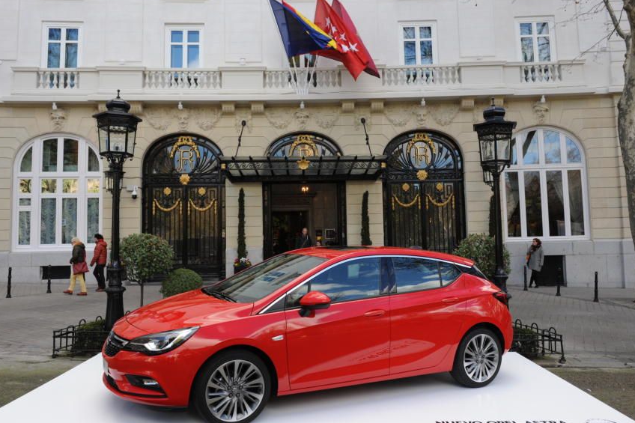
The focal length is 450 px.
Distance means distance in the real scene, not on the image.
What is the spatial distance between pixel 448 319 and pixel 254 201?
1178cm

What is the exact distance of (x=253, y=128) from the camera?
16.5 meters

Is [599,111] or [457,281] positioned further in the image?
[599,111]

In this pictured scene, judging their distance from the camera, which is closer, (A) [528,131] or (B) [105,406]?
(B) [105,406]

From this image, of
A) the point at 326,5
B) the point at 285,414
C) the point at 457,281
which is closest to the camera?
the point at 285,414

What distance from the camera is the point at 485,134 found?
8635mm

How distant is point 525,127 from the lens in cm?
1652

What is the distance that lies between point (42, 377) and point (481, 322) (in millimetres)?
5678

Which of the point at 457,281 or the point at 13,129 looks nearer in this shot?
the point at 457,281

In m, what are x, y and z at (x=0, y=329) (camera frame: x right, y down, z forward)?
(-6.23, 2.31, 8.85)

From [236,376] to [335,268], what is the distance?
1.49 metres

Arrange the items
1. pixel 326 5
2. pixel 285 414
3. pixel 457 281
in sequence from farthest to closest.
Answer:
pixel 326 5 → pixel 457 281 → pixel 285 414

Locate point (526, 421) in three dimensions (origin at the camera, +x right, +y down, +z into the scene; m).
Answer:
(2.04, 2.05, 4.39)

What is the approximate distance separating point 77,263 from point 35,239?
11.6 ft

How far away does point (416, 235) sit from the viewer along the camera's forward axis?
1663 cm

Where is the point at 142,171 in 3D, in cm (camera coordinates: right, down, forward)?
(-638, -148, 1635)

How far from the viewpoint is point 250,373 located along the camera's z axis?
427 centimetres

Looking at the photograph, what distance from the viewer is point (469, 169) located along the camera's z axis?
1640 cm

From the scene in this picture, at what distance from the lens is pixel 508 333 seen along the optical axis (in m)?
5.51

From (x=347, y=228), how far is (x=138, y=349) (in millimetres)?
12383

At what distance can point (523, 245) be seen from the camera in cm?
1611

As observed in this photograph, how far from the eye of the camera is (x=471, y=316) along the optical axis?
5234mm

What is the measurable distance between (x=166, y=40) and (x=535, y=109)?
13.9 m
